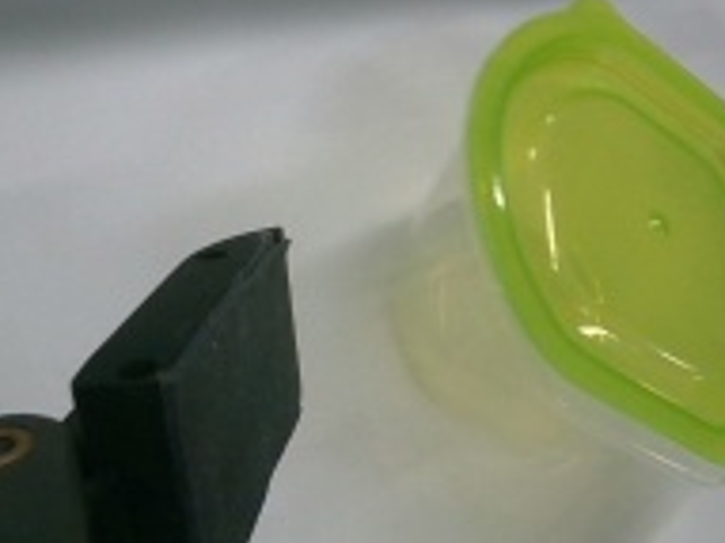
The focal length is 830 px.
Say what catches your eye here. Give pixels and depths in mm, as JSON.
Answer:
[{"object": "lime-green lid", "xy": [632, 237], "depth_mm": 172}]

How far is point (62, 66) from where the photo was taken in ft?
0.639

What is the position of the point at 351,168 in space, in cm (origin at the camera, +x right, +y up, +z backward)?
(-0.2, 2.7, -22.1)

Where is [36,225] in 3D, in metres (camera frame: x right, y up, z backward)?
(-0.064, 0.009, -0.177)

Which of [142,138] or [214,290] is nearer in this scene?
[214,290]

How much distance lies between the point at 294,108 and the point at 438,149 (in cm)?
4.4

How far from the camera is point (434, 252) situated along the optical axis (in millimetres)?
223

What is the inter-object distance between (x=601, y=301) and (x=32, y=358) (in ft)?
0.359

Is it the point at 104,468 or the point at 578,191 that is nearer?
the point at 104,468

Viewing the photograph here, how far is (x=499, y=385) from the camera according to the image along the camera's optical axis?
0.703 ft

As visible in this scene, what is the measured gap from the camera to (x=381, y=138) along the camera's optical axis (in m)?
0.231

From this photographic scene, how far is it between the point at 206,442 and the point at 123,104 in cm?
13.4

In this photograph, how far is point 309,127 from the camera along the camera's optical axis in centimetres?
22.0

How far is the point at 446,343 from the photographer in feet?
0.697

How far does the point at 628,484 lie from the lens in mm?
221

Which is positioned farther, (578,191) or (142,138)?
(142,138)

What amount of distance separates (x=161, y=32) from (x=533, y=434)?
13.7 centimetres

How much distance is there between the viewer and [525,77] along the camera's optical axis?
0.564ft
